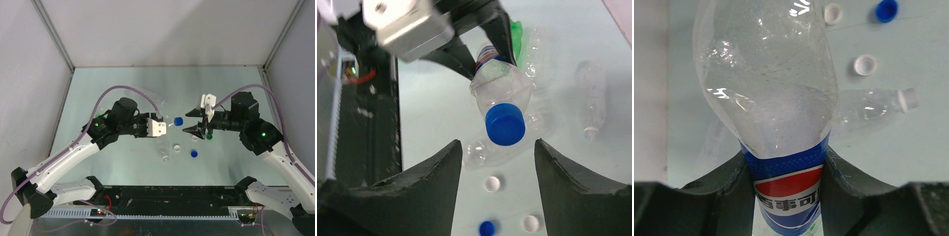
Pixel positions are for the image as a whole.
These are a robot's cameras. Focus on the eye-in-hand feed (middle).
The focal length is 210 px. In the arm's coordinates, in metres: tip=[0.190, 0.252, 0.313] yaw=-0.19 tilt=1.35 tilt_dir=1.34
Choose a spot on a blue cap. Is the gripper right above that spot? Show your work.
Blue cap: at (504, 123)
Spot straight below the gripper: (472, 194)
Error right in the image ≈ 0.006 m
Error up in the image ≈ 0.016 m
Image right, in the arm's axes = (cos(yaw), sin(yaw)) = (cos(-0.19), sin(-0.19)) = (0.982, -0.189)
Image up, in the arm's axes = (-sin(yaw), cos(yaw)) = (0.189, 0.982)
Move = error right × image right + error up × image up = 0.006 × (0.982, -0.189) + 0.016 × (0.189, 0.982) = (0.009, 0.015) m
New position = tip + move = (0.190, 0.252) + (0.009, 0.015) = (0.199, 0.267) m
Length of the move = √(0.009² + 0.015²) = 0.017 m
Lined up (within 0.02 m)? 0.017 < 0.02, so yes
